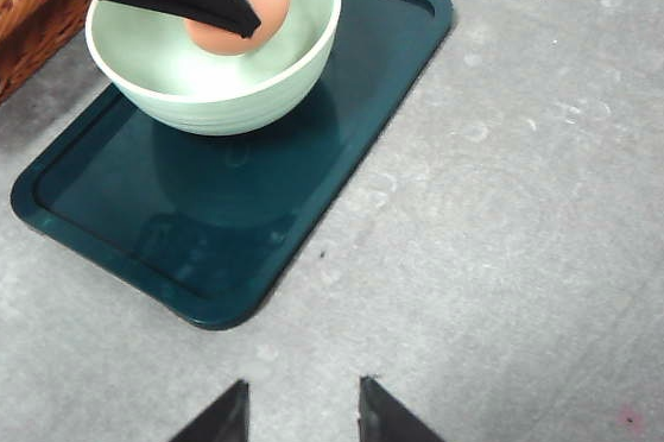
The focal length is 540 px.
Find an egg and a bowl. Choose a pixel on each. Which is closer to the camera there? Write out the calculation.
Egg: pixel (219, 43), depth ≈ 28.4 cm
Bowl: pixel (201, 99), depth ≈ 25.2 cm
Comparison: 25.2 < 28.4
Closer: bowl
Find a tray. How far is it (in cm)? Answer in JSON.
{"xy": [198, 220], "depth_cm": 29.3}
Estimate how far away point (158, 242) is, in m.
0.29
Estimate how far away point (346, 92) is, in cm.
32.7
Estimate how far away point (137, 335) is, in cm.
26.9
